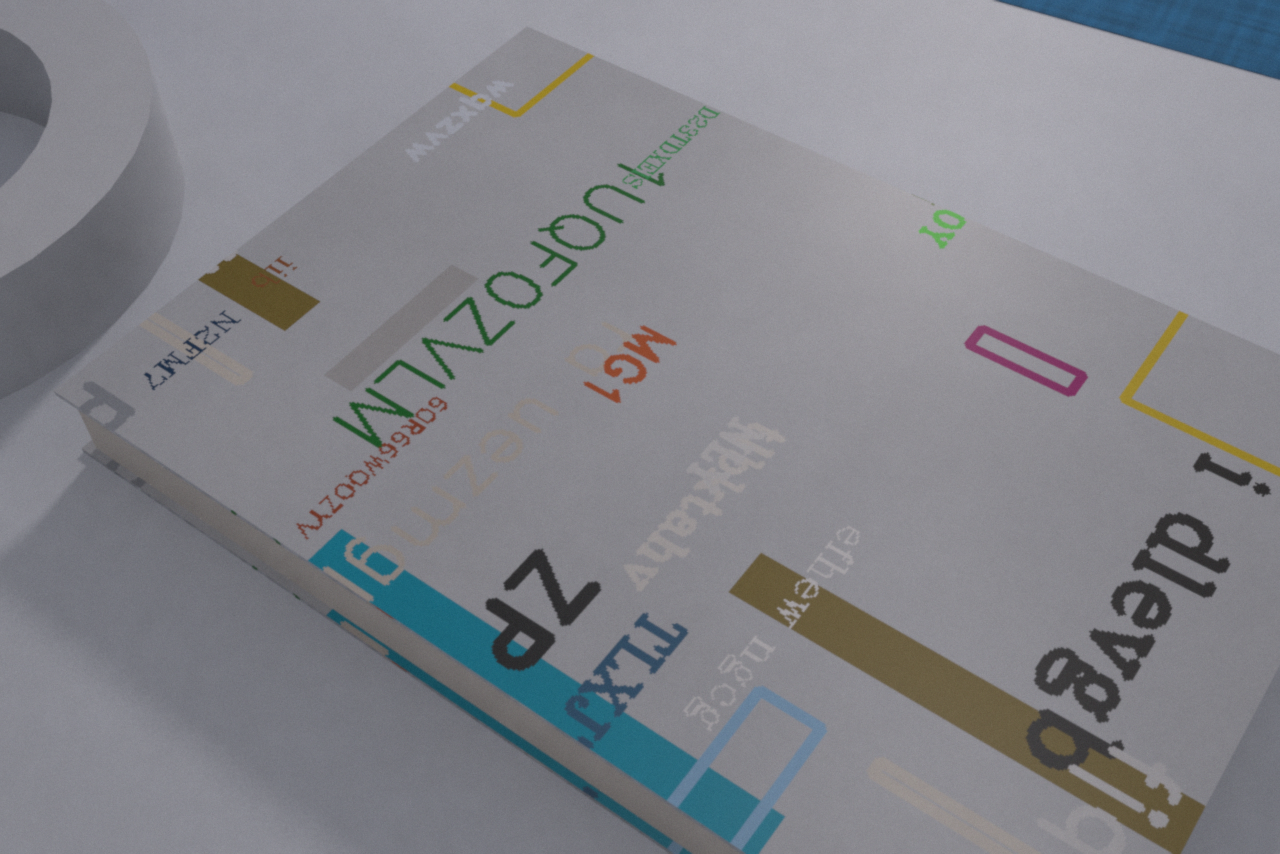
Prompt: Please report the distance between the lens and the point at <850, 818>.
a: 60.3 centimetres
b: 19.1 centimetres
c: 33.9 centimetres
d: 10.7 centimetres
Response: b

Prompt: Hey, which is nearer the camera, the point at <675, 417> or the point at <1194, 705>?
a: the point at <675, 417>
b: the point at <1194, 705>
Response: b

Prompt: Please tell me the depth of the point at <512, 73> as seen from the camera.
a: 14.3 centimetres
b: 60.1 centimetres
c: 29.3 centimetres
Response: c

